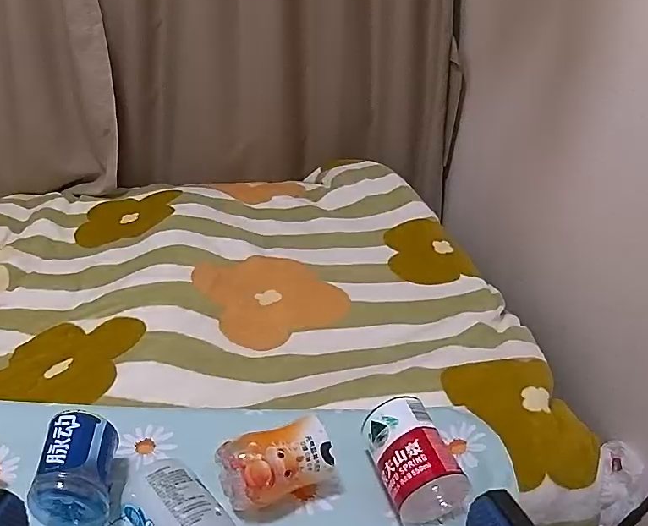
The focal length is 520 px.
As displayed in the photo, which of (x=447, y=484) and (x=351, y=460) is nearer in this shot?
(x=447, y=484)

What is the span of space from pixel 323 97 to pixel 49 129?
2.651 feet

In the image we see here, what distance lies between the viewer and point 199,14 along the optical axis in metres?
1.294

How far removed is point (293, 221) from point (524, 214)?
0.550m

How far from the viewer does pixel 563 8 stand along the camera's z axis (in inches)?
35.83

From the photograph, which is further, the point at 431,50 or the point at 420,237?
the point at 431,50

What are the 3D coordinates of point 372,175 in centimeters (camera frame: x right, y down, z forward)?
(13.6, -24.1, 141.5)

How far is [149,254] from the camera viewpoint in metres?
1.015

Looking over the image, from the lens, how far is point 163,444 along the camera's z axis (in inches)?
16.91

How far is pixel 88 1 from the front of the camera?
111.1 centimetres

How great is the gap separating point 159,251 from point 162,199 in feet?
0.959

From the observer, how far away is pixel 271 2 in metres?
1.327

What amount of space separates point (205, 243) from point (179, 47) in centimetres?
64.9

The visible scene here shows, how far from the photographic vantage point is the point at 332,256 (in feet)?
3.644

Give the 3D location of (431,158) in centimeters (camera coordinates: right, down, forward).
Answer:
(32.9, -32.0, 153.7)

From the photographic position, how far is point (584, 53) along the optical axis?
2.863 ft

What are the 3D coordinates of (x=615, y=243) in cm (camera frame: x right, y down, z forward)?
(52.9, -5.5, 83.6)

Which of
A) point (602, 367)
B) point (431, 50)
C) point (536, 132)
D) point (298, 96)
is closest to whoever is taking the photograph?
point (602, 367)

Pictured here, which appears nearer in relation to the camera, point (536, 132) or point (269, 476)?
point (269, 476)

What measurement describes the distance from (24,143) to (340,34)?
966 mm

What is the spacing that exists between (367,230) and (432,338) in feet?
1.386

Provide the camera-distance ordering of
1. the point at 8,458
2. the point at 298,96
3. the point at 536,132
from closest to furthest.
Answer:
the point at 8,458 → the point at 536,132 → the point at 298,96

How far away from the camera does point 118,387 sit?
0.694m
